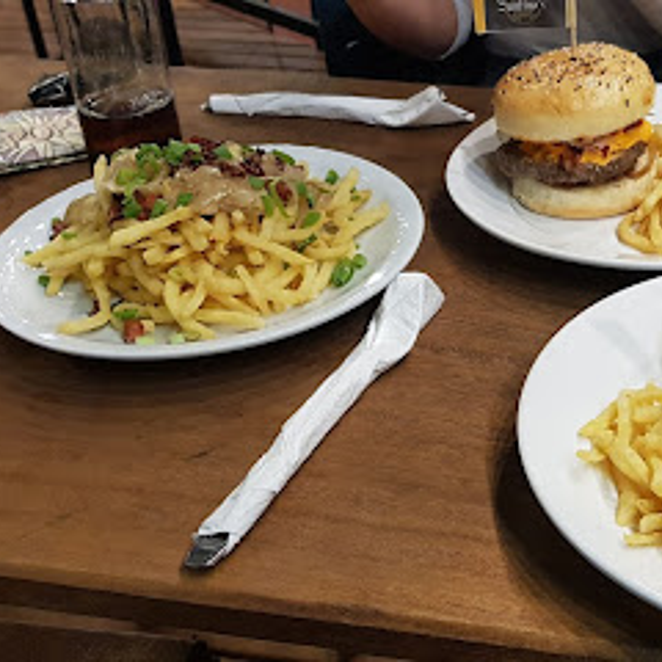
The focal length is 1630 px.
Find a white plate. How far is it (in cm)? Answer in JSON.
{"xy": [73, 302], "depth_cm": 87.2}
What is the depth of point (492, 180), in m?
1.01
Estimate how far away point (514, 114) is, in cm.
97.6
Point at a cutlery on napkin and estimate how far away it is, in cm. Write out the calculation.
Location: (318, 415)
Endpoints: (191, 566), (431, 279)
Apparent size = √((431 - 191)² + (566 - 279)²) = 374 px
Real size ≈ 17.8 cm
Distance from the camera = focal length × real size / apparent size = 1630 × 17.8 / 374 = 77.6 cm
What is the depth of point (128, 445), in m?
0.77
